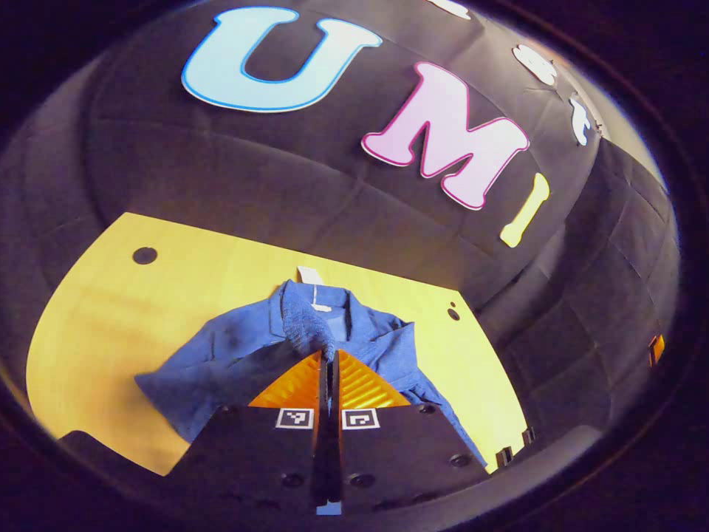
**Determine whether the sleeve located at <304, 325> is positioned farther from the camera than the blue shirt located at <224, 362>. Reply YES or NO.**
NO

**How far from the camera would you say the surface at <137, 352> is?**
21.1 cm

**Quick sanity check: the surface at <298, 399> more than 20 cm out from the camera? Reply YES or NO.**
NO

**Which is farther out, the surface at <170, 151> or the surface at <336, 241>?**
The surface at <336, 241>

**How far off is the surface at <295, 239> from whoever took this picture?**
56.5 cm

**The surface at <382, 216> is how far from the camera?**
54.6 cm

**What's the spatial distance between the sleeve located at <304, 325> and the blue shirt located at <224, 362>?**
17.9 cm

